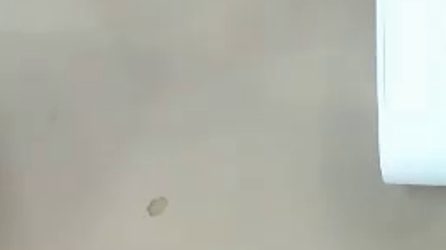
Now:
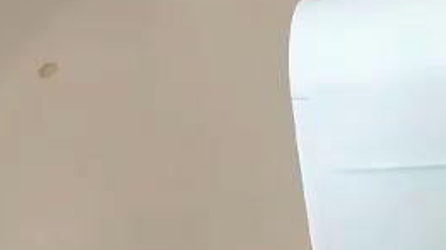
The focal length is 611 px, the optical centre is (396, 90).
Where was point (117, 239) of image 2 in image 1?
out of view
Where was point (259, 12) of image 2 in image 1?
hidden
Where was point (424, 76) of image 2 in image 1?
out of view
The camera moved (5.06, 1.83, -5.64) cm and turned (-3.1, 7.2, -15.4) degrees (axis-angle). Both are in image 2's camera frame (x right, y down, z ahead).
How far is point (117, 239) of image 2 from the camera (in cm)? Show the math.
Match in image 1: out of view, so can't triangulate
Depth by eye ~ 40.1 cm
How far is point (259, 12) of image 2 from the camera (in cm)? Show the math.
Match in image 1: hidden, so can't triangulate
Depth by eye ~ 39.5 cm
